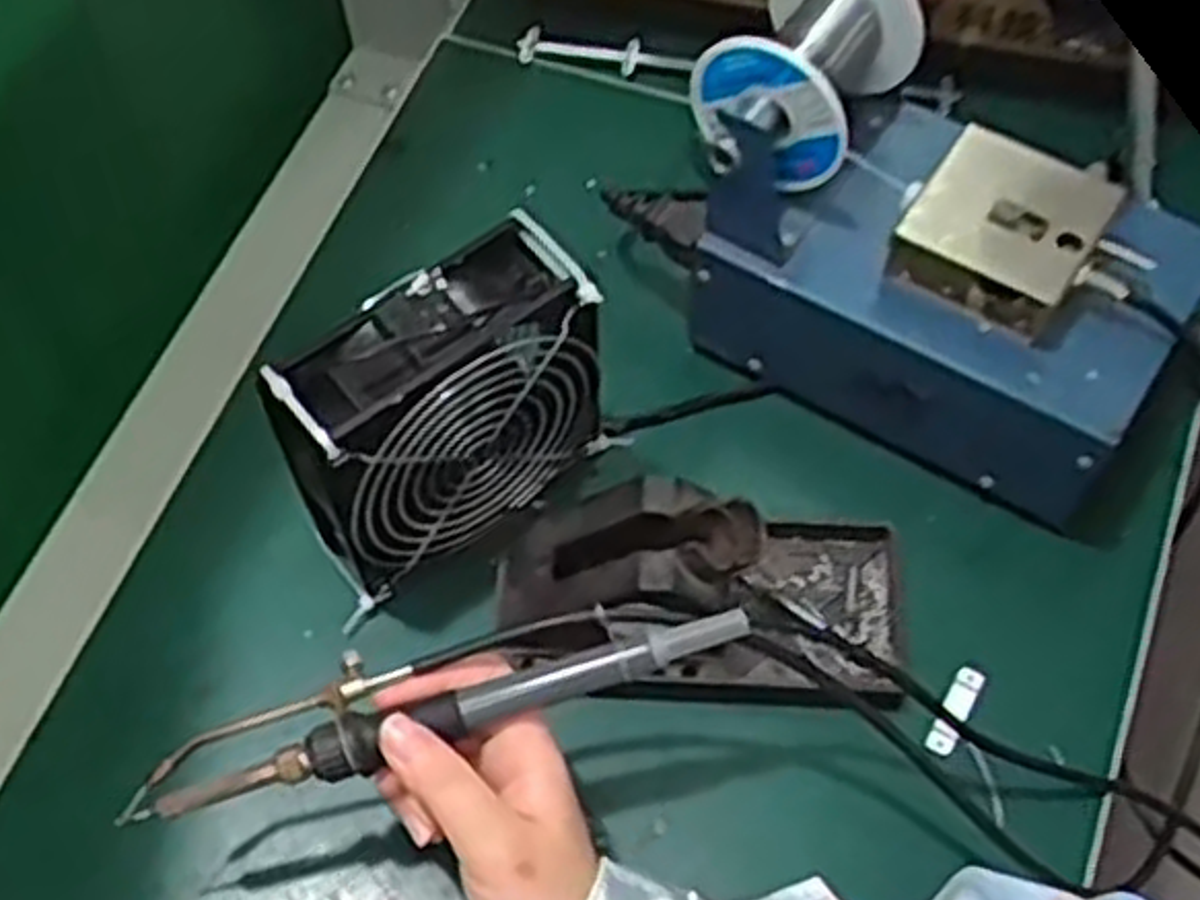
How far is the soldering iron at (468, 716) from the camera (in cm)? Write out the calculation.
Edges: (132, 820), (721, 612)
Physical size across the view ≈ 20.8 cm
Apparent size = √((721 − 132)² + (820 − 612)²) = 625 px
Focal length ≈ 1320 px
Depth = focal length × physical size ÷ apparent size = 1320 × 20.8 ÷ 625 = 43.9 cm
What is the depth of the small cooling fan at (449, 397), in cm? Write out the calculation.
Edges: (299, 497), (602, 301)
Physical size across the view ≈ 13.9 cm
Apparent size = √((602 − 299)² + (497 − 301)²) = 361 px
Depth = focal length × physical size ÷ apparent size = 1320 × 13.9 ÷ 361 = 50.8 cm
